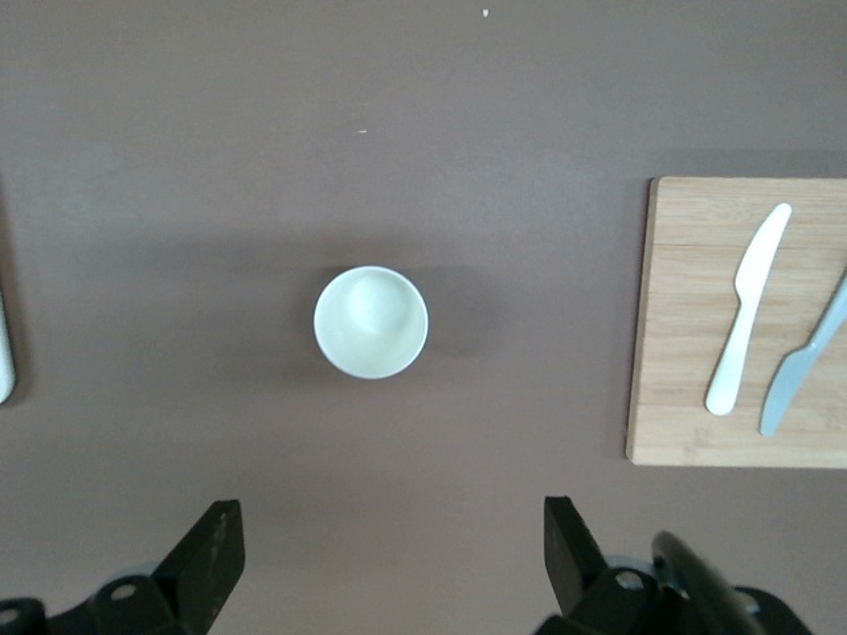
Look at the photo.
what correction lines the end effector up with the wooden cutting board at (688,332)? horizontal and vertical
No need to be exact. You'd go 22 cm to the right and 2 cm up.
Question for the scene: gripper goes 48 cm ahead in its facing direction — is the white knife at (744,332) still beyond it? no
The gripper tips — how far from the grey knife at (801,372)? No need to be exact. The gap is 40 cm.
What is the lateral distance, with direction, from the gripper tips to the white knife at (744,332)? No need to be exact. About 27 cm to the right, I think.
